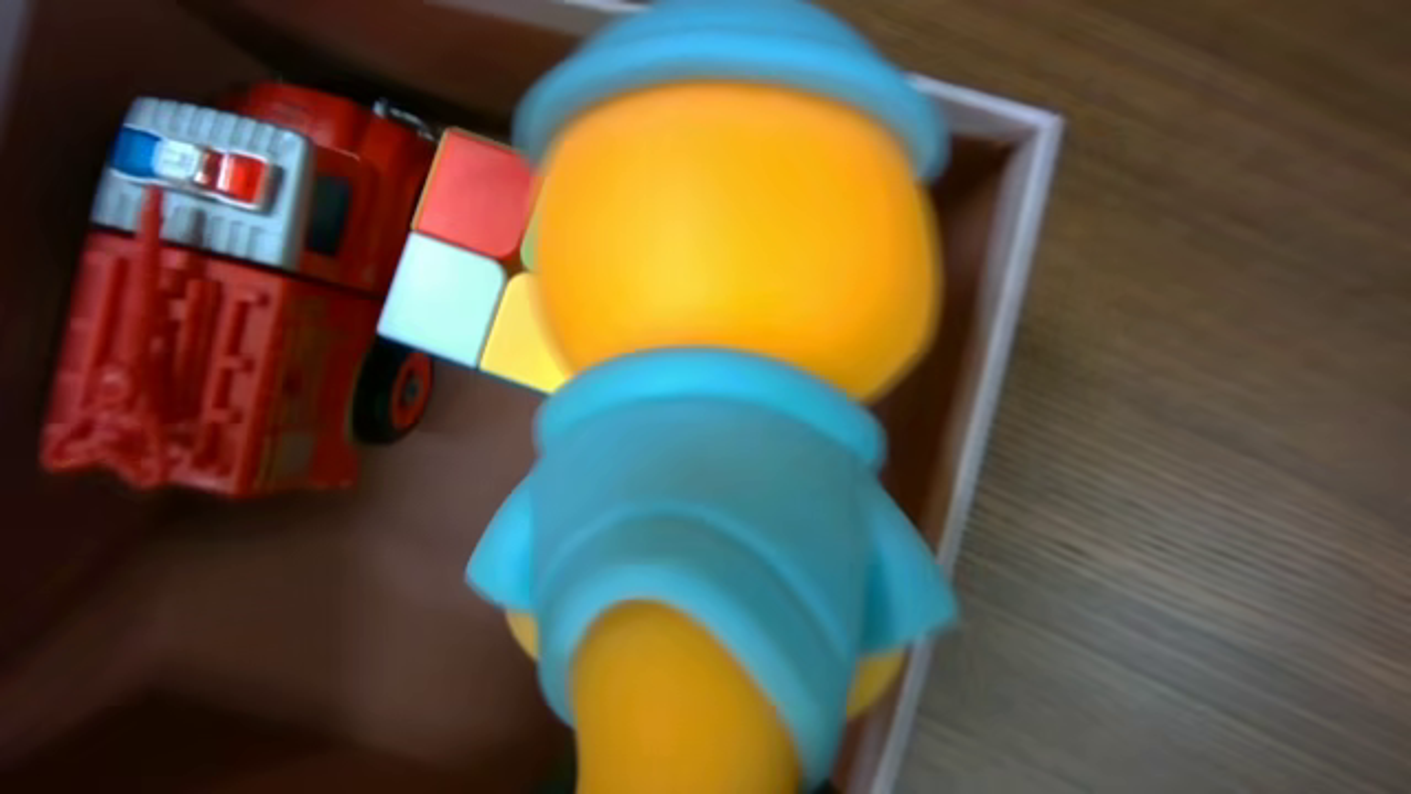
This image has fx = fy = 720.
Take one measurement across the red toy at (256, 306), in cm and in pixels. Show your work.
Physical span ≈ 9.1 cm
Edges: (220, 492), (299, 89)
Apparent span = √((299 − 220)² + (492 − 89)²) = 411 px
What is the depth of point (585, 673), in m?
0.07
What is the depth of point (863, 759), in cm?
12.1
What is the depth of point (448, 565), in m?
0.21
